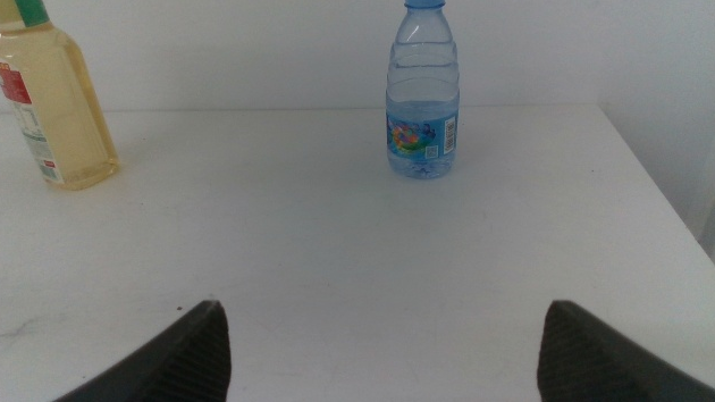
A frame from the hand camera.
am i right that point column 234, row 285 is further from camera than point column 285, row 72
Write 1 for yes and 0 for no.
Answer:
0
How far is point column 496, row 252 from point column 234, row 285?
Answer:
19.3 centimetres
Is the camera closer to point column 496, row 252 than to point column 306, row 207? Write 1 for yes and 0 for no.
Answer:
1
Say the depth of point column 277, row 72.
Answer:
61.6 centimetres
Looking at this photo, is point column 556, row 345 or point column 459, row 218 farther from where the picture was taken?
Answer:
point column 459, row 218
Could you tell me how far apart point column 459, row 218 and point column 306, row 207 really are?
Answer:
13.0 centimetres
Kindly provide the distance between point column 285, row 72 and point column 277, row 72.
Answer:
1.0 centimetres
